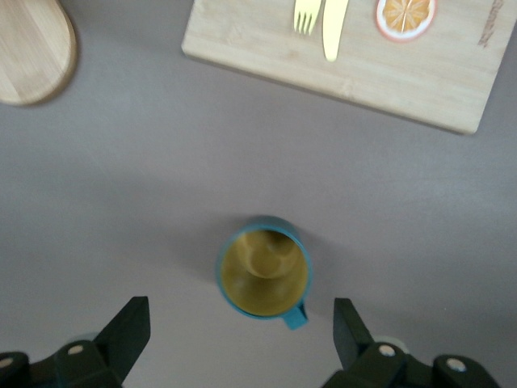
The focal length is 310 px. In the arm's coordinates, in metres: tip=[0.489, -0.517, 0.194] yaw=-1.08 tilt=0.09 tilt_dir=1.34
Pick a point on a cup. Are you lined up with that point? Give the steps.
Cup: pixel (262, 268)
Going straight down, the gripper lands at: (263, 246)
Offset right in the picture ≈ -0.001 m
Offset up in the picture ≈ -0.027 m
Picture right, in the arm's axes = (cos(yaw), sin(yaw)) = (cos(-1.08), sin(-1.08)) = (0.471, -0.882)
Picture up, in the arm's axes = (-sin(yaw), cos(yaw)) = (0.882, 0.471)
Move = offset right × picture right + offset up × picture up = -0.001 × (0.471, -0.882) + (-0.027) × (0.882, 0.471) = (-0.024, -0.012) m
Target = tip + move = (0.489, -0.517) + (-0.024, -0.012) = (0.465, -0.529) m
Distance to move = √((-0.024)² + (-0.012)²) = 0.027 m
Lined up (within 0.02 m)? 0.027 ≥ 0.02, so no
